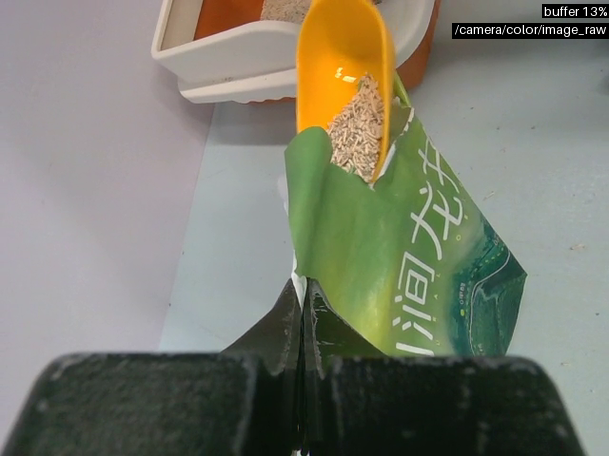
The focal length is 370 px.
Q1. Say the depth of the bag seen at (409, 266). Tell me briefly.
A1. It's about 20.4 cm away.

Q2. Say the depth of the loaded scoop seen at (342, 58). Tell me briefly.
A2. It's about 21.1 cm away.

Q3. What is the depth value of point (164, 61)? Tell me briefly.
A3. Maybe 49.7 cm.

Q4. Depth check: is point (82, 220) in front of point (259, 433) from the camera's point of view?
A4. nope

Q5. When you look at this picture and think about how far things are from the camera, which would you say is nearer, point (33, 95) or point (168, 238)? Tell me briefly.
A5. That would be point (33, 95).

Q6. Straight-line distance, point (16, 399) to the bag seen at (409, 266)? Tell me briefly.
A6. approx 57.4 cm

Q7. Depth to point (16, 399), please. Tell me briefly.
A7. Estimated at 49.6 cm.

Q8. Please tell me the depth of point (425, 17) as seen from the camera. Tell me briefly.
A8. Roughly 33.4 cm.

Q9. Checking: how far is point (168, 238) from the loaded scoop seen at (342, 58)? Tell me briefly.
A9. Approximately 51.5 cm.

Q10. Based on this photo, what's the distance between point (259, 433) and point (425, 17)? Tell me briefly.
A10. I get 38.1 cm.

